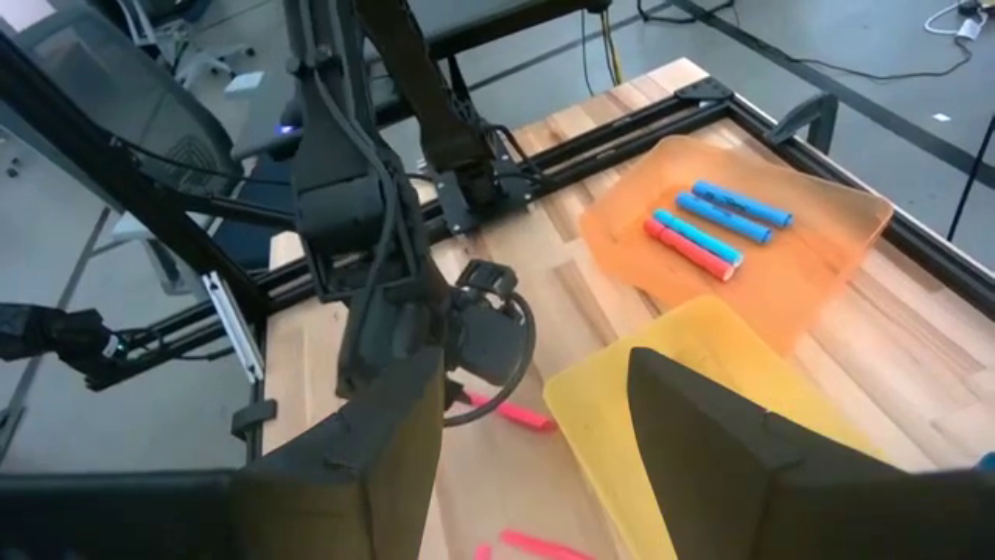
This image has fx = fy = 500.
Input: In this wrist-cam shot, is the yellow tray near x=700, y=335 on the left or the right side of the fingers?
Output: Right
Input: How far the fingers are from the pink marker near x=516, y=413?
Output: 0.422 metres
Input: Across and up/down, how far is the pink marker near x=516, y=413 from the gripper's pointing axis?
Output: Right: 0.013 metres, down: 0.250 metres
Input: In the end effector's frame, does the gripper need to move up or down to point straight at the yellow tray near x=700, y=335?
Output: Down
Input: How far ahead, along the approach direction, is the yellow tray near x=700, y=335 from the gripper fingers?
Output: 0.349 metres
